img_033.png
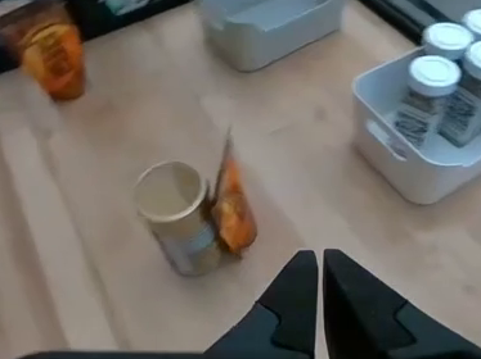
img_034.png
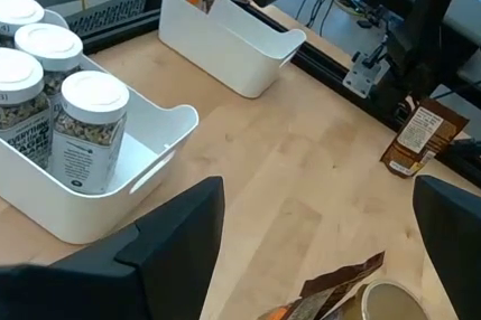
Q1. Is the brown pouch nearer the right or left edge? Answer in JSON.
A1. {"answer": "right"}

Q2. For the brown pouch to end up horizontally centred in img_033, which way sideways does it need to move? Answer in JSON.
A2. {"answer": "right"}

